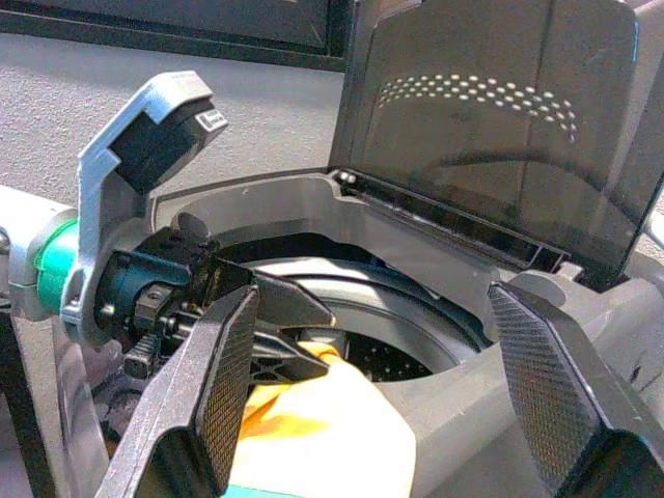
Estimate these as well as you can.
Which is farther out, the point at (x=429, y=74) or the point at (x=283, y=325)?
the point at (x=429, y=74)
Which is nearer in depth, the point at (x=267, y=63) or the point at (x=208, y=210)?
the point at (x=208, y=210)
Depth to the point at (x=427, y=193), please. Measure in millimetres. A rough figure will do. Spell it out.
five hundred twenty-nine millimetres
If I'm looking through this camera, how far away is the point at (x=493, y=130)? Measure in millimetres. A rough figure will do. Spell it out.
four hundred forty-seven millimetres
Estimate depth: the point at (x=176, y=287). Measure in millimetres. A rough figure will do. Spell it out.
one hundred eighty millimetres
